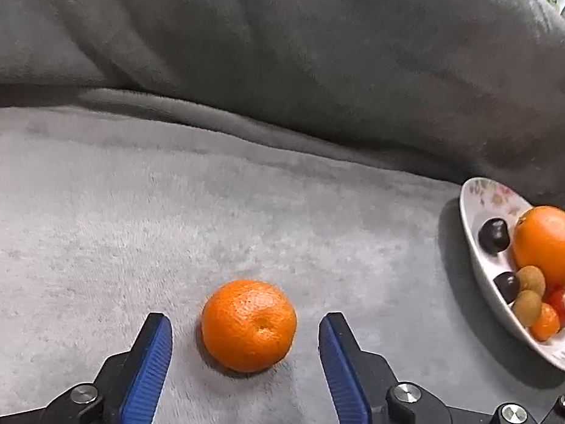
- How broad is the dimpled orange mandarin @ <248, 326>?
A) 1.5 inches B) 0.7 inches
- A
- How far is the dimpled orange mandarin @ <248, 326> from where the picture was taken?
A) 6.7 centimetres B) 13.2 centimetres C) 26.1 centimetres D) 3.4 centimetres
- B
